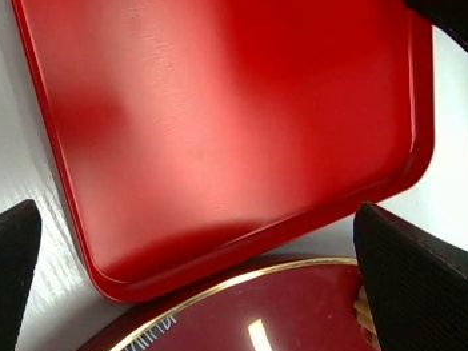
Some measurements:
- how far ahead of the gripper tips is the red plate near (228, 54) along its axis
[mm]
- Around 88 mm.
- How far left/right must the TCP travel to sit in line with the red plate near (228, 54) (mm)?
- 13 mm right.
